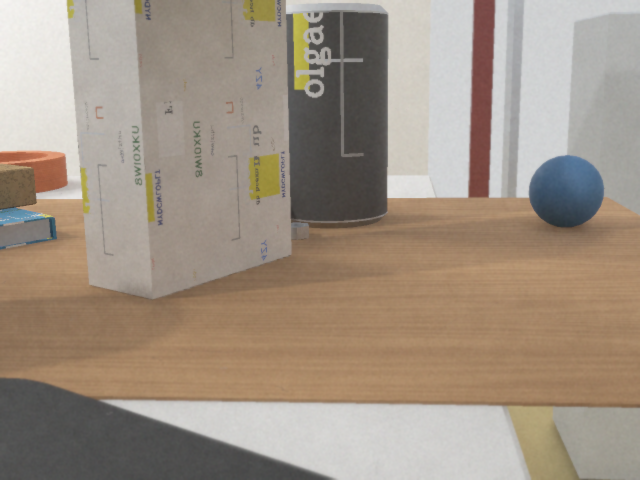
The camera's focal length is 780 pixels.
**closer one? the can at (337, 113) / the spot at pixel (626, 436)
a: the spot at pixel (626, 436)
b: the can at (337, 113)**
b

**Give the depth of the nut at (299, 231) relative to the camera.
a: 412 millimeters
b: 208 millimeters**
a

**Find the depth of the ball at (566, 191).
a: 777 millimeters
b: 2756 millimeters
c: 1464 millimeters
d: 413 millimeters**
d

**camera distance: the spot at pixel (310, 89) less than the spot at pixel (97, 421)?
a: No
b: Yes**
a

**Give me the range from the camera to the spot at pixel (608, 209).
a: 486 millimeters
b: 239 millimeters**
a

